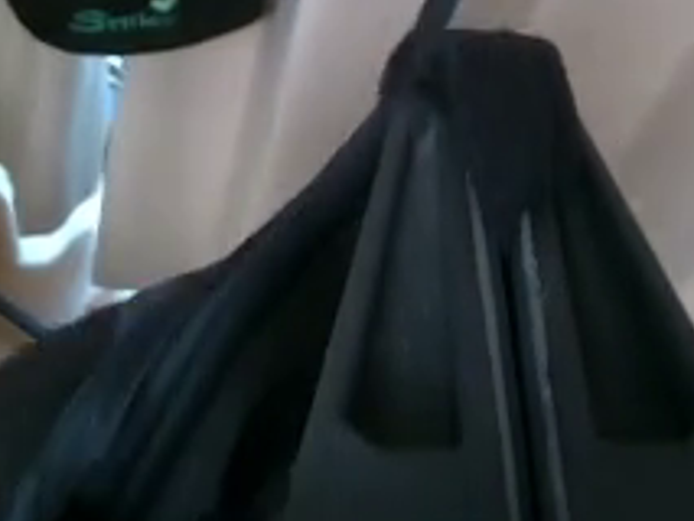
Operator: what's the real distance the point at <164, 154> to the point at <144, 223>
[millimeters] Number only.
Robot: 137
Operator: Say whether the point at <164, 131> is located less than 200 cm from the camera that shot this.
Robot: yes
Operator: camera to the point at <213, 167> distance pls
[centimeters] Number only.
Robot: 122.5
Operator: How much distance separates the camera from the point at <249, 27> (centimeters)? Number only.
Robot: 101.1
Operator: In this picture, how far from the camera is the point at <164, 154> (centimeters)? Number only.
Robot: 120.7
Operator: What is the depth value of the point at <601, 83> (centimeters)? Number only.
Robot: 86.8
